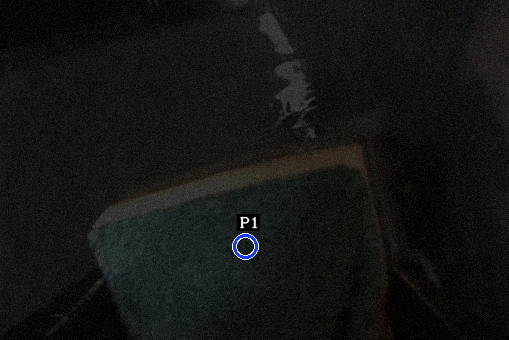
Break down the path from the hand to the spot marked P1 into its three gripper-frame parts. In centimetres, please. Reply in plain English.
Expressed in the hand's own frame, the displacement to the spot marked P1 is 0 centimetres to the left, 2 centimetres up and 1 centimetre back.

